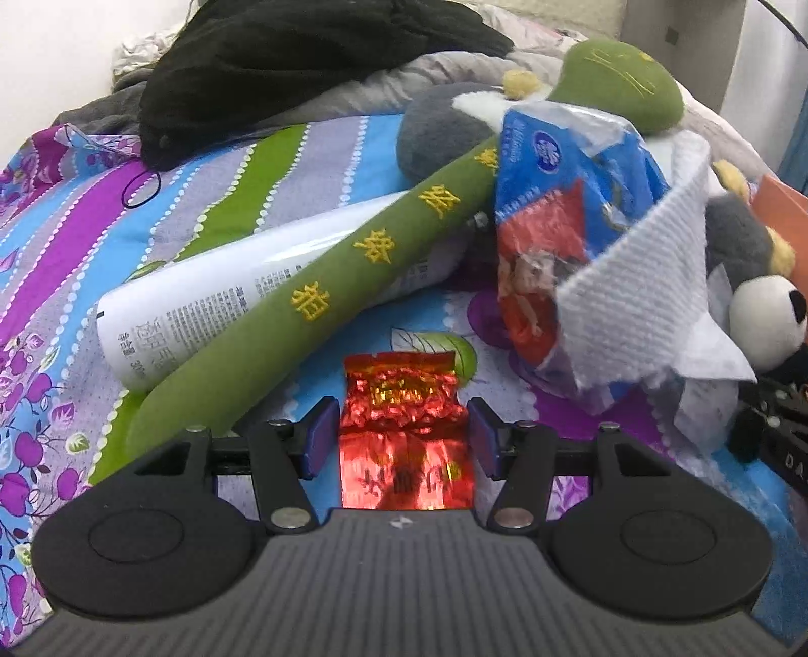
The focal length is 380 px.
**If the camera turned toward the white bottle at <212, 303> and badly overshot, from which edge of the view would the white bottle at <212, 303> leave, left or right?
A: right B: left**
A

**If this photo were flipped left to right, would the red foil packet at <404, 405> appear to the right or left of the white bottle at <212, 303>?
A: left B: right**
A

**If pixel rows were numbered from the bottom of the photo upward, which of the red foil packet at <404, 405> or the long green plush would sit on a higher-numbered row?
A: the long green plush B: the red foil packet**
A

